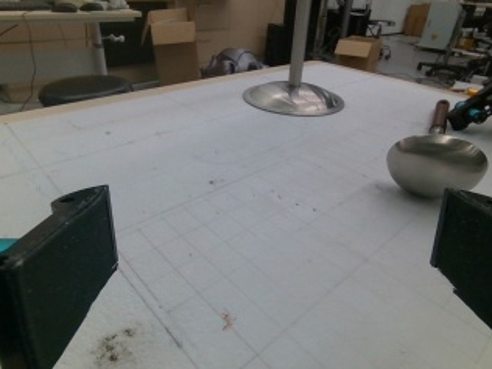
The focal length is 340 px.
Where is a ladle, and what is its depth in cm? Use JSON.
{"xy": [435, 162], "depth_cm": 25.8}
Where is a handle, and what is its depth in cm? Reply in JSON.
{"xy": [442, 111], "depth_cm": 45.0}
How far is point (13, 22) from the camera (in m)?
1.280
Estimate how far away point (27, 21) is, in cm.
129.8
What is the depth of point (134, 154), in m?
0.334
